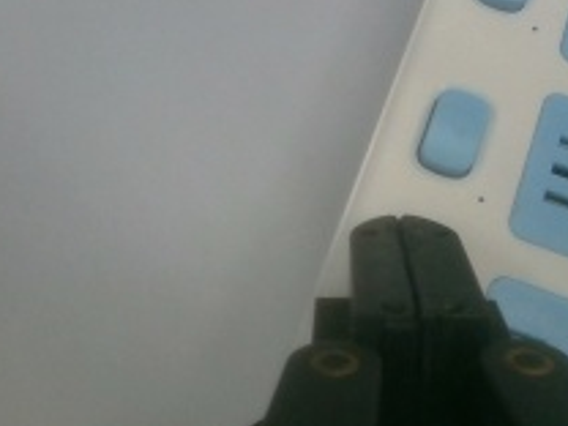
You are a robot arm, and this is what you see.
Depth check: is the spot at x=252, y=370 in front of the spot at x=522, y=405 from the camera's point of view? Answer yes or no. no
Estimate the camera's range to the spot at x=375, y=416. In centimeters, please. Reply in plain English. Measured from the camera, the spot at x=375, y=416 is 6.1 cm away.
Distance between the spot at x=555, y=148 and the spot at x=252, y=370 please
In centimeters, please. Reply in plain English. The spot at x=555, y=148 and the spot at x=252, y=370 sit about 8.3 cm from each other.
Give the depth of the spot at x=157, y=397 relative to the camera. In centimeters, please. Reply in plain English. The distance between the camera and the spot at x=157, y=397 comes out to 13.9 cm.
